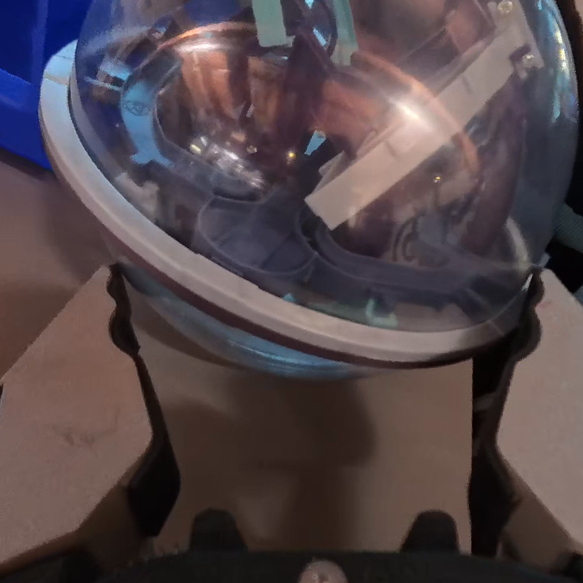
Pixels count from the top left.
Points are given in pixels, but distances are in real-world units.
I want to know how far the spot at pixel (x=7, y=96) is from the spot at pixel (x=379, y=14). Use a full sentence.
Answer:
distance from the spot at pixel (x=7, y=96) to the spot at pixel (x=379, y=14) is roughly 15.4 cm
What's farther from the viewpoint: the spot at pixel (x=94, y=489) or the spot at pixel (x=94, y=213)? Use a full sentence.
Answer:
Of the spot at pixel (x=94, y=489) and the spot at pixel (x=94, y=213), the one sitting further away is the spot at pixel (x=94, y=213).
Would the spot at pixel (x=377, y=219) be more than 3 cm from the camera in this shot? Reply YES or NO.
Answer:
YES.
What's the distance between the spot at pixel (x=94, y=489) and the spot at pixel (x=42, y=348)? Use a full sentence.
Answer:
Going straight from the spot at pixel (x=94, y=489) to the spot at pixel (x=42, y=348) covers 4.1 cm.
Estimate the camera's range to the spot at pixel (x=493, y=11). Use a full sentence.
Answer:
Seen from the camera, the spot at pixel (x=493, y=11) lies at a depth of 9.2 cm.
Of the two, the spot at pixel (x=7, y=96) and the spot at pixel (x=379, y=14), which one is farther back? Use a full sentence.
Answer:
Of the pair the spot at pixel (x=7, y=96) and the spot at pixel (x=379, y=14), the one farther out is the spot at pixel (x=7, y=96).
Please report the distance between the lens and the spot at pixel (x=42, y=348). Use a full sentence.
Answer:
The distance between the lens and the spot at pixel (x=42, y=348) is 9.6 cm.
